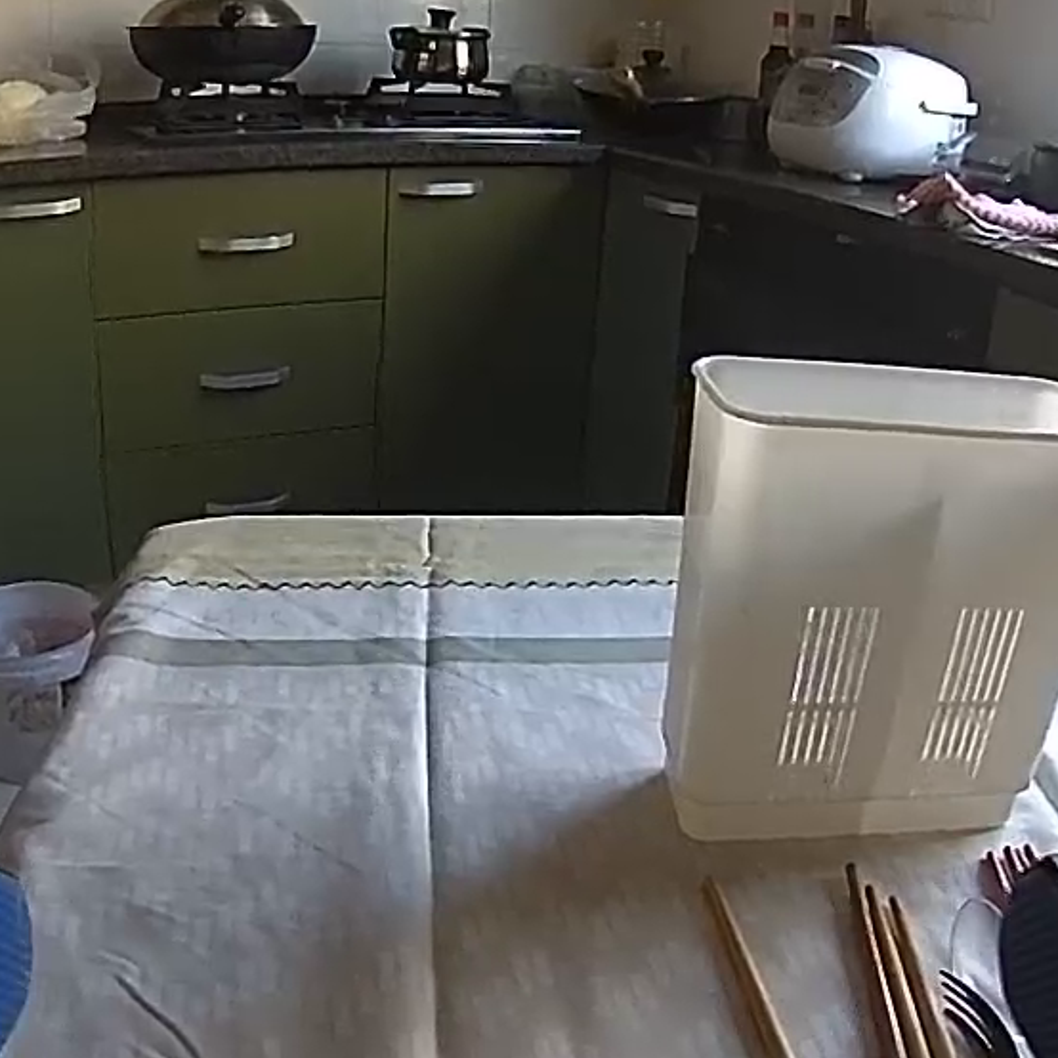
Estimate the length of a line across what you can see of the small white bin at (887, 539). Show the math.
True size ≈ 16.4 cm
Opposite edges: (877, 834), (918, 370)
Apparent size = √((918 - 877)² + (834 - 370)²) = 466 px
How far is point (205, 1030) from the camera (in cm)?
30.6
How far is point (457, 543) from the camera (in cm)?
61.0
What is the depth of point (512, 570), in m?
0.587
